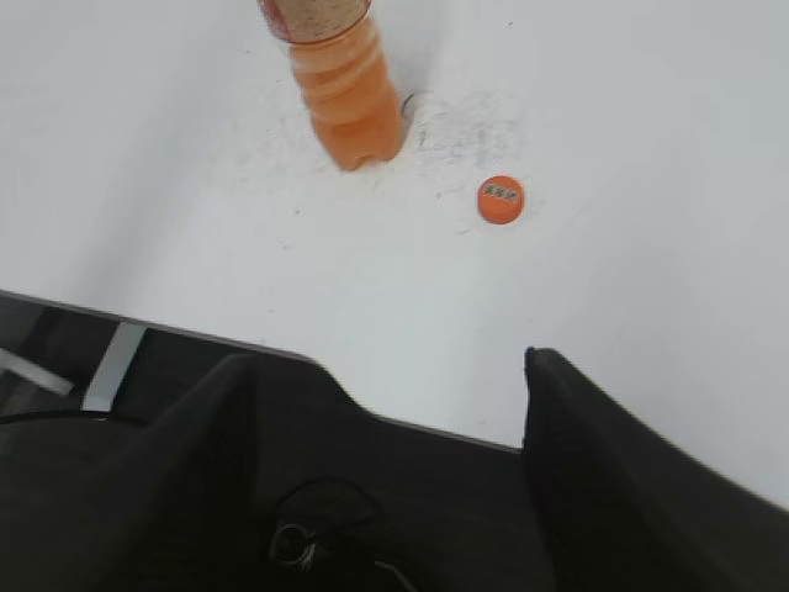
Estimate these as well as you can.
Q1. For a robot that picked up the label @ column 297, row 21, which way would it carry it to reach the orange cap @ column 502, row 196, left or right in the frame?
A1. Right

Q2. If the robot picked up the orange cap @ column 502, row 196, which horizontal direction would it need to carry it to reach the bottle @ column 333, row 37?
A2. Left

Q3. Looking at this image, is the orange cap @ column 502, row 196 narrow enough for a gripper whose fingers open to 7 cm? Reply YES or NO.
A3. YES

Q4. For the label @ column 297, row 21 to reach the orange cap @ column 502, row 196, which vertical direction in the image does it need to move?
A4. Down

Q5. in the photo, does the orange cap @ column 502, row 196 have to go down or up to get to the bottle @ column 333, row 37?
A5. Up

